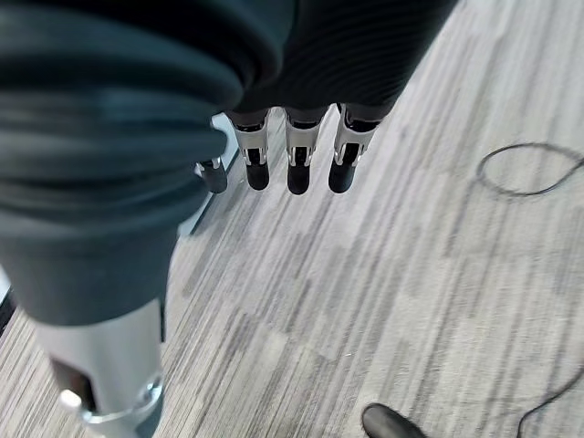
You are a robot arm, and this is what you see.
Input: please estimate depth for the point at (442, 179)
Roughly is fine. Reply in plain English.
Output: That's 574 millimetres.
Input: depth of the point at (518, 242)
Roughly is fine. Reply in plain English.
Output: About 502 millimetres from the camera.
Input: how much further is the point at (290, 292) than the point at (140, 320) from the cam
Roughly is fine. Reply in plain English.
Output: 555 millimetres behind.
Input: Looking at this photo, is the point at (385, 182) or the point at (521, 376) farther from where the picture was taken? Reply in plain English.
Output: The point at (385, 182) is the farther one.
Input: The point at (278, 293) is how far from the camera? Roughly is fine. Reply in plain English.
Output: I'd say 630 millimetres.
